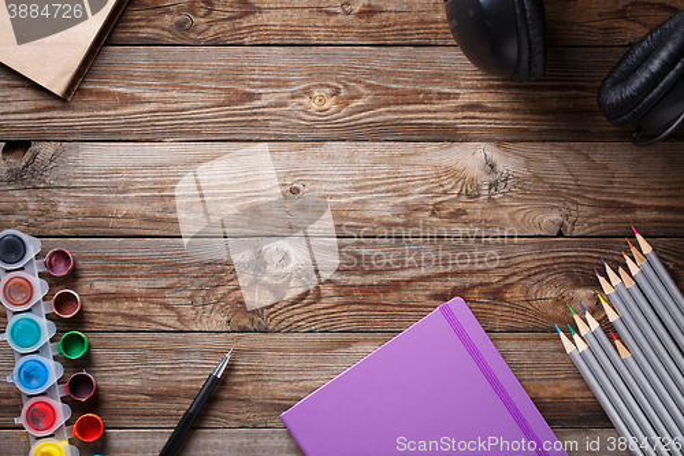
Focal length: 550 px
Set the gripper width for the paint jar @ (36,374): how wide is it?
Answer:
approx. 1.0 in
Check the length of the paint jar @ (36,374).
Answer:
approx. 1.5 in
